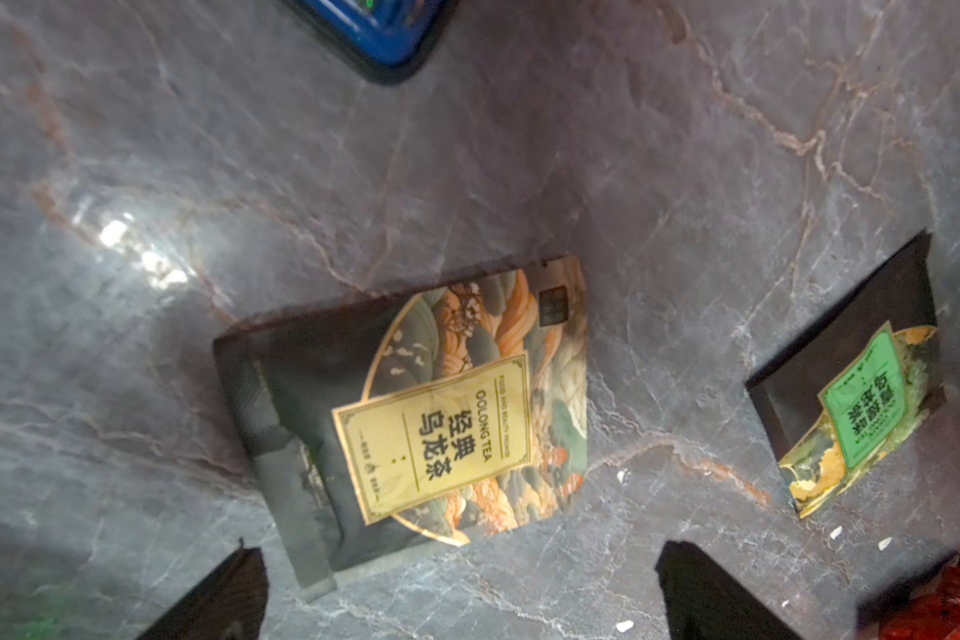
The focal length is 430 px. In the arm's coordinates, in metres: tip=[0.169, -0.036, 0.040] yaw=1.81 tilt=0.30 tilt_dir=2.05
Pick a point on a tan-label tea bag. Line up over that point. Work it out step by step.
Tan-label tea bag: pixel (420, 414)
Going straight down, the gripper lands at: (435, 476)
Gap right in the image ≈ -0.003 m
Gap up in the image ≈ 0.021 m
Image right, in the arm's axes = (cos(yaw), sin(yaw)) = (cos(1.81), sin(1.81)) = (-0.237, 0.972)
Image up, in the arm's axes = (-sin(yaw), cos(yaw)) = (-0.972, -0.237)
Move = gap right * image right + gap up * image up = -0.003 * (-0.237, 0.972) + 0.021 * (-0.972, -0.237) = (-0.020, -0.008) m
Target = tip + move = (0.169, -0.036) + (-0.020, -0.008) = (0.149, -0.044) m
Distance to move = sqrt((-0.020)^2 + (-0.008)^2) = 0.022 m
Lined up already (within 0.02 m)? 0.022 >= 0.02, so no
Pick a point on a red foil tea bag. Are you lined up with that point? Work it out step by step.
Red foil tea bag: pixel (943, 639)
Going straight down, the gripper lands at: (435, 476)
Gap right in the image ≈ 0.261 m
Gap up in the image ≈ -0.145 m
Image right, in the arm's axes = (cos(yaw), sin(yaw)) = (cos(1.81), sin(1.81)) = (-0.237, 0.972)
Image up, in the arm's axes = (-sin(yaw), cos(yaw)) = (-0.972, -0.237)
Move = gap right * image right + gap up * image up = 0.261 * (-0.237, 0.972) + (-0.145) * (-0.972, -0.237) = (0.079, 0.288) m
Target = tip + move = (0.169, -0.036) + (0.079, 0.288) = (0.248, 0.252) m
Distance to move = sqrt(0.079^2 + 0.288^2) = 0.299 m
Lined up (within 0.02 m)? 0.299 >= 0.02, so no
